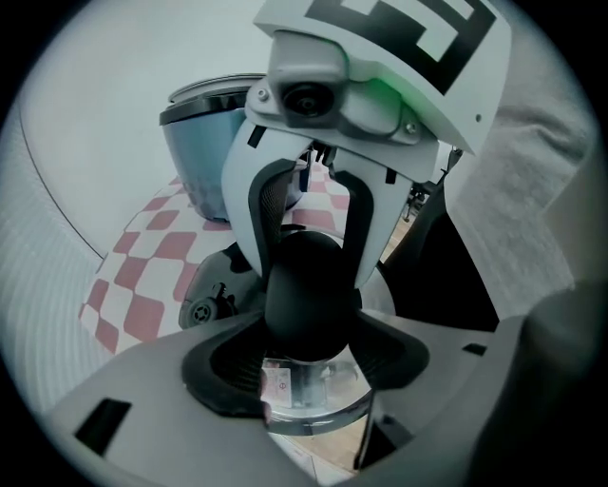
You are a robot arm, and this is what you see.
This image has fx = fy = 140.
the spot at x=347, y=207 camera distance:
30 cm
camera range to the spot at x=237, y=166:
9 cm
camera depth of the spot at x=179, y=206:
27 cm
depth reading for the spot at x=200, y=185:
18 cm
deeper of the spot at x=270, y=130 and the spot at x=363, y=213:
the spot at x=363, y=213
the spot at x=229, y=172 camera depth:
9 cm
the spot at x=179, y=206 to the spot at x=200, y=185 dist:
18 cm
